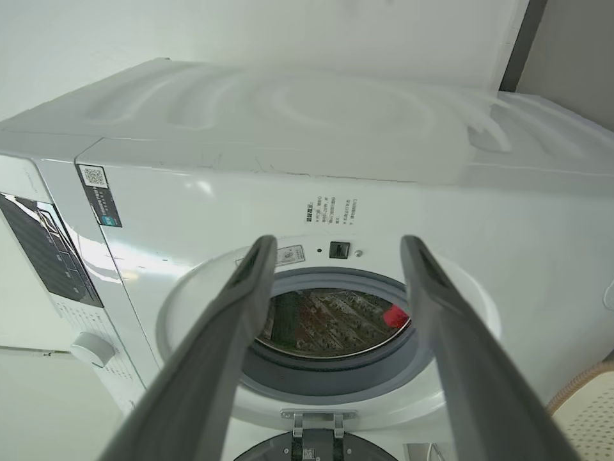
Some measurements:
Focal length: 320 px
How far is the point at (444, 245) from me, looking through this camera (inches)?
=> Approx. 12.9 inches
Of the point at (458, 175) and the point at (497, 77), which sits deeper in the scene?
=> The point at (497, 77)
Tell me how far into the scene the point at (61, 307) sits, measured from the camera. [inches]
=> Approx. 17.3 inches
What distance is the point at (34, 210) from the camera at (inches)?
=> Approx. 13.2 inches
What's the range from the camera to the point at (465, 225) (inches)?
=> Approx. 12.2 inches
Distance, the point at (238, 200) to the point at (61, 307) (inches)?
=> Approx. 12.6 inches
What's the camera depth reading for the point at (238, 200) (inches)?
=> Approx. 12.0 inches
